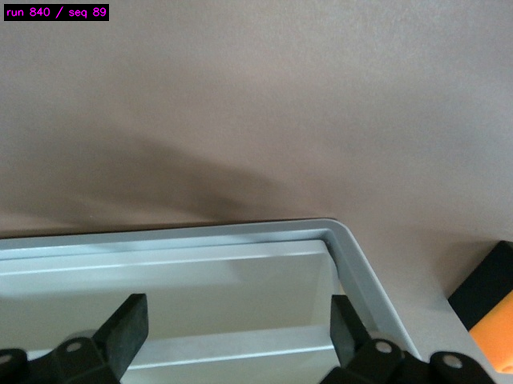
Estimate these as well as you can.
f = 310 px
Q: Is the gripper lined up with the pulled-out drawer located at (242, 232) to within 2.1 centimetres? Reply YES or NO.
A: NO
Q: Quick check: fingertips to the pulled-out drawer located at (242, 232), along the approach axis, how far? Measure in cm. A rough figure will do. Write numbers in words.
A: four centimetres
